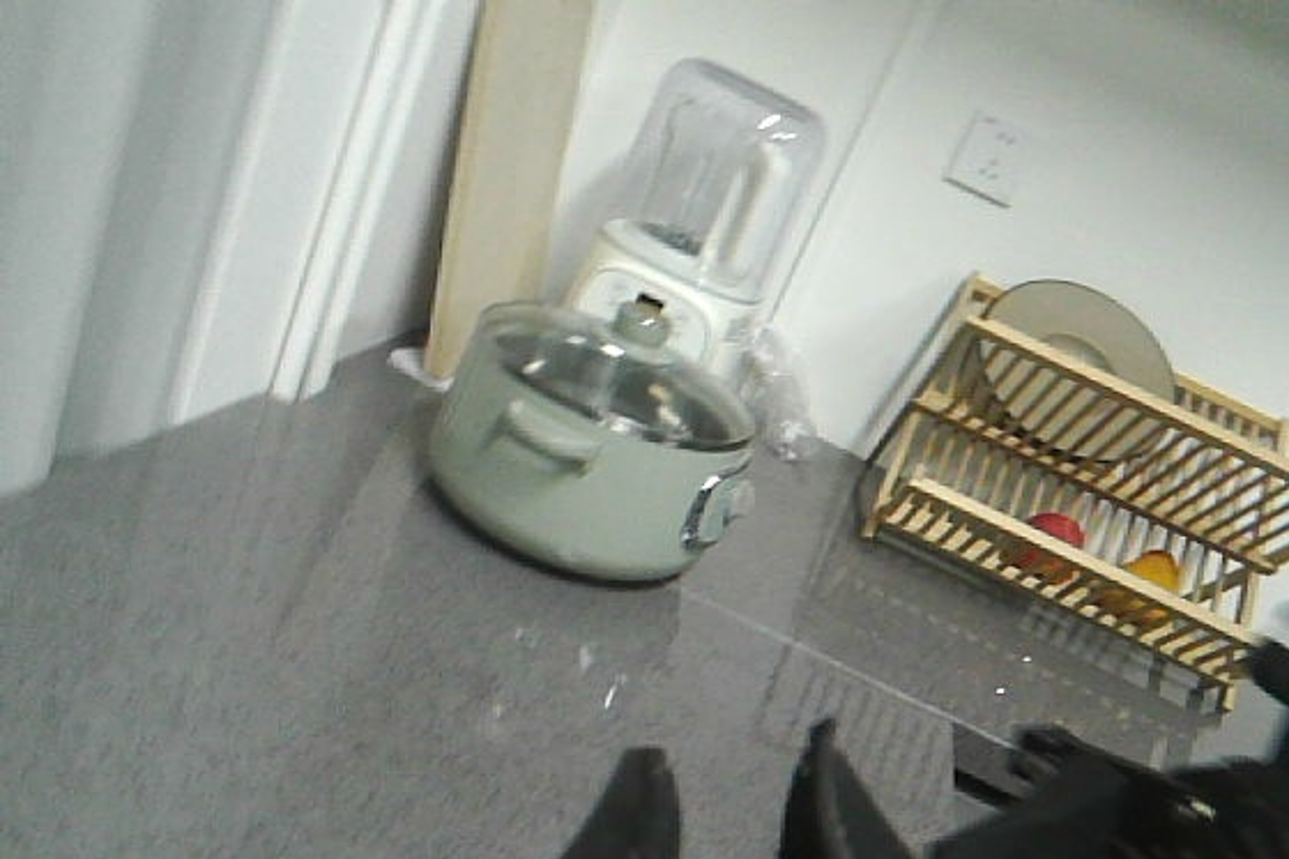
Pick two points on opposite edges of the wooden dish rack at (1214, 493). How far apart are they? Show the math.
True size ≈ 44.0 cm
Edge pixels: (912, 398), (1270, 572)
Size in the image = √((1270 - 912)² + (572 - 398)²) = 398 px
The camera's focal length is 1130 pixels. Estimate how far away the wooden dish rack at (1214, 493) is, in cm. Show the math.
Distance from the camera = focal length · true size / size in the image = 1130 · 44.0 / 398 = 124.9 cm
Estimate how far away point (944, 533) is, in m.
1.225
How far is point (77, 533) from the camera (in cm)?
69.2
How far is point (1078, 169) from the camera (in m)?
1.268
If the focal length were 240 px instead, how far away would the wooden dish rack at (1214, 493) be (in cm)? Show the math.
Distance from the camera = focal length · true size / size in the image = 240 · 44.0 / 398 = 26.5 cm
